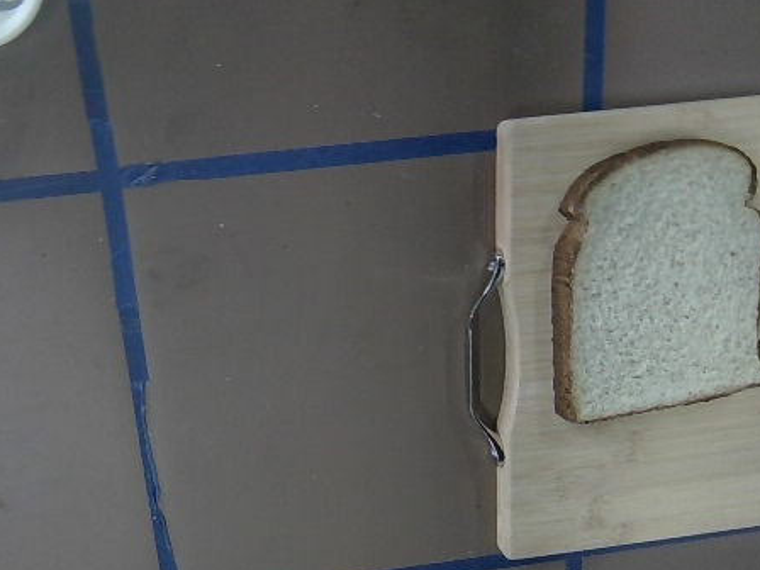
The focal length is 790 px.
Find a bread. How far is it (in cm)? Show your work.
Position in the image: (660, 246)
Edge pixels: (658, 143), (658, 407)
Size in the image = 407 - 143 = 264 px
Actual size ≈ 13.2 cm
Depth = focal length × actual size / size in the image = 790 × 13.2 / 264 = 39.5 cm
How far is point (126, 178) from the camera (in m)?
0.37
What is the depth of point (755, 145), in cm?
38.5
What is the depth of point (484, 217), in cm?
39.9
